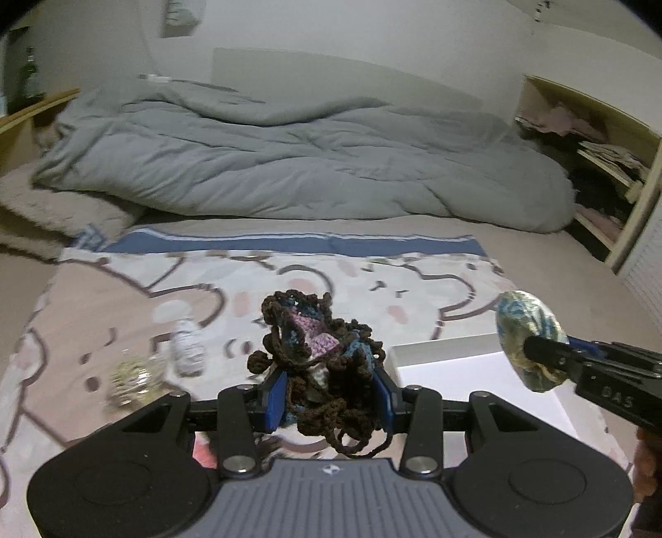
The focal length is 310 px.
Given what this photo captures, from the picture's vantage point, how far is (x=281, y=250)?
58.4cm

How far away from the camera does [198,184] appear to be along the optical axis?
0.61 metres

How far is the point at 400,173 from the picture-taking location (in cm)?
77.7

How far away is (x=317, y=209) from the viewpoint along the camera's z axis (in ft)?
2.38

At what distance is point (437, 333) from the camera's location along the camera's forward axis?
499mm

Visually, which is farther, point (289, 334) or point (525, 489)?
point (289, 334)

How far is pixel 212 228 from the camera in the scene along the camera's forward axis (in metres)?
0.64

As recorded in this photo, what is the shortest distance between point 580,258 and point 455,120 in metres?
0.70

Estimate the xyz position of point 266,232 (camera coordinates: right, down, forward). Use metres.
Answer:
(-0.137, -0.150, 0.644)

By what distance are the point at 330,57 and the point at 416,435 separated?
49.00 inches

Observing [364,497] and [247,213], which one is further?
[247,213]

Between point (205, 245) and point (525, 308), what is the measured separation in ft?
1.76

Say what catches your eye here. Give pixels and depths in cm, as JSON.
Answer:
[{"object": "white scrunchie", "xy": [188, 346], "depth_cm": 36.8}, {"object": "rumpled grey duvet", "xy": [290, 166], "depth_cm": 70.9}, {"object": "cartoon-print blanket", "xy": [124, 298], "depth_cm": 43.5}, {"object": "pale yellowish scrunchie", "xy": [133, 379], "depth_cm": 31.4}]

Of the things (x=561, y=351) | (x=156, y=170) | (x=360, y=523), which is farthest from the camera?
(x=156, y=170)

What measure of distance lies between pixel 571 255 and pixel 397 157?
2.378ft

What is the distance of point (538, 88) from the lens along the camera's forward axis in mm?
1020

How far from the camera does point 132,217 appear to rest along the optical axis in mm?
604

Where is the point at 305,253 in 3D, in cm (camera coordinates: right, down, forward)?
(-4.7, -9.1, 57.4)
